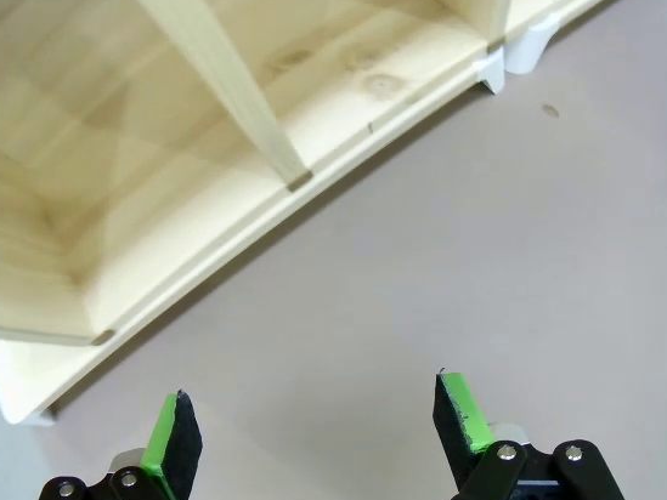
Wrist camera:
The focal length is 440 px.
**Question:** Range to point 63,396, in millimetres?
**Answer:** 365 mm.

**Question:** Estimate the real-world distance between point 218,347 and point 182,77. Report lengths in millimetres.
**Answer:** 225 mm.

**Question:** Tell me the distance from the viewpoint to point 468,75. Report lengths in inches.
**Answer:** 11.9 in.

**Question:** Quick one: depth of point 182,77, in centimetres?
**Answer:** 33.0 cm.

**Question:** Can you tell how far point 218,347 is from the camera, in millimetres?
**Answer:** 346 mm.

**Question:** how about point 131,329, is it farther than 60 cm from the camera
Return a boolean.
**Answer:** False

